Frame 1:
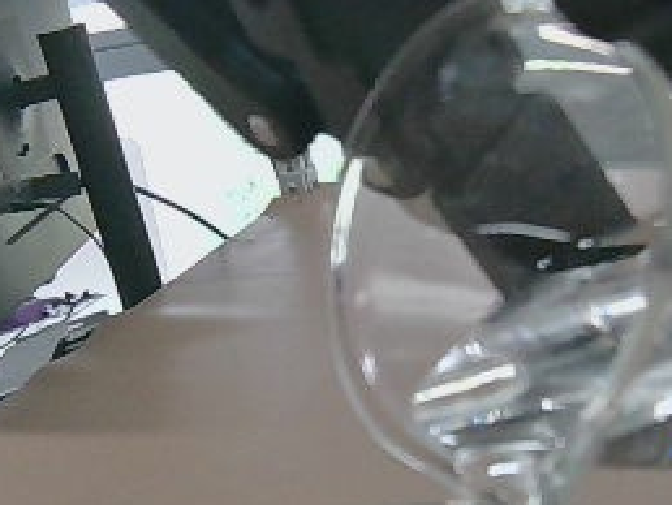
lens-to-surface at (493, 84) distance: 15.0 cm
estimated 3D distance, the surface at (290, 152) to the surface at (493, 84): 3.3 cm
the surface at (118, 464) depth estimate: 71.8 cm
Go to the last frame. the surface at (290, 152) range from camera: 16.9 cm
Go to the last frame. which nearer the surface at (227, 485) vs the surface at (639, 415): The surface at (639, 415)
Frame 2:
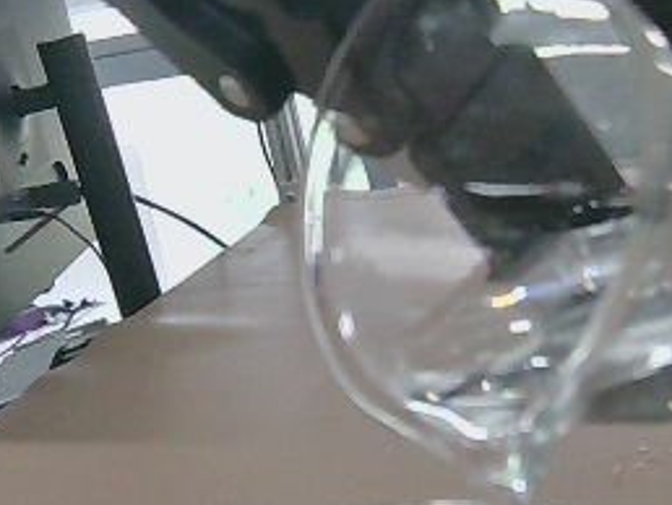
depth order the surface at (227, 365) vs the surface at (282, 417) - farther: The surface at (227, 365)
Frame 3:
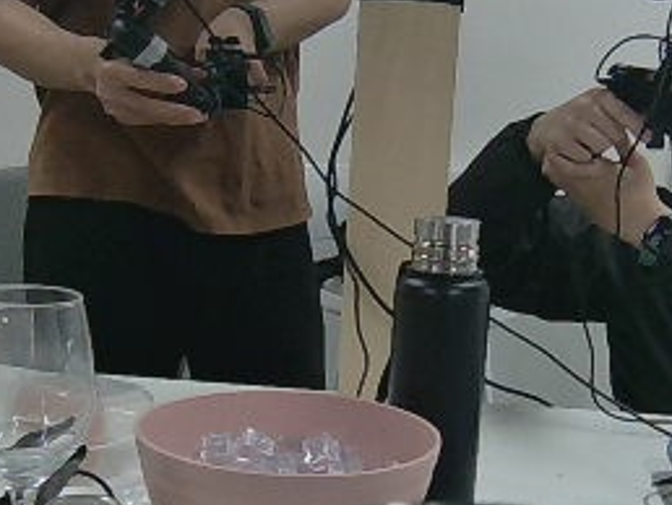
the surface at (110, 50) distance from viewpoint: 129.6 cm
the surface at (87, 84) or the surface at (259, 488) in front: The surface at (259, 488)
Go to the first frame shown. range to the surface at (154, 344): 92.9 cm
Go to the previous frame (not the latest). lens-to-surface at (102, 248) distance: 108.3 cm
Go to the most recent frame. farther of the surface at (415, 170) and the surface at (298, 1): The surface at (298, 1)
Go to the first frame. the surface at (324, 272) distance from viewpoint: 102.8 cm
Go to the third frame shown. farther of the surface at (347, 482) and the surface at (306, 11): The surface at (306, 11)
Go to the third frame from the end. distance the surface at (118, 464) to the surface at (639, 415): 60.1 cm
